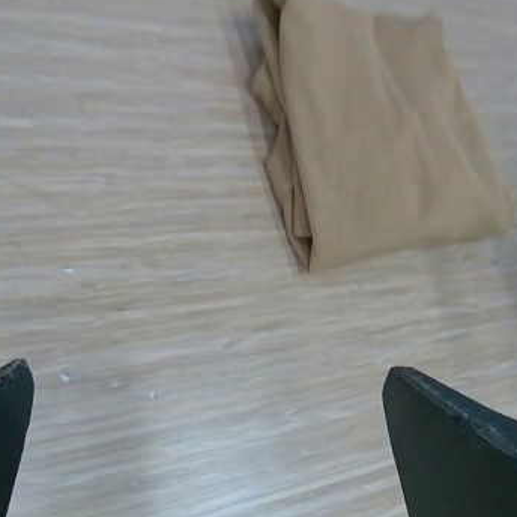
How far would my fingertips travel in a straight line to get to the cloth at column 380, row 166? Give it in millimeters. Something like 262 millimeters.
